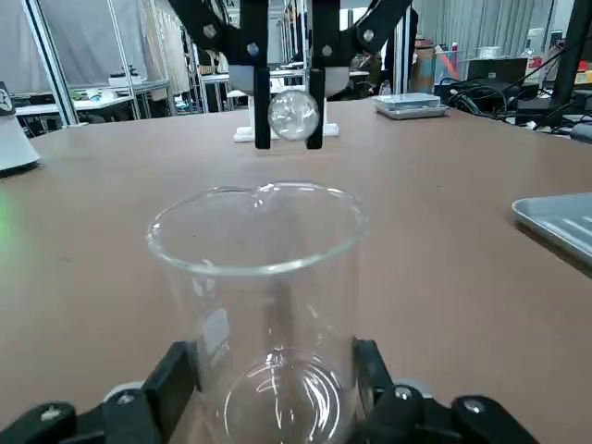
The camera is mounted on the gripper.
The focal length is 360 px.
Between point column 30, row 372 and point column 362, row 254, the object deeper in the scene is point column 362, row 254.
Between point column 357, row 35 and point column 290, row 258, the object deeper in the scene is point column 357, row 35.
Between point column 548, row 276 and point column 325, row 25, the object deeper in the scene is point column 548, row 276.
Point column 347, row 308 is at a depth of 0.216 metres.
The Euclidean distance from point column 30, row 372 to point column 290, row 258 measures 0.162 metres.
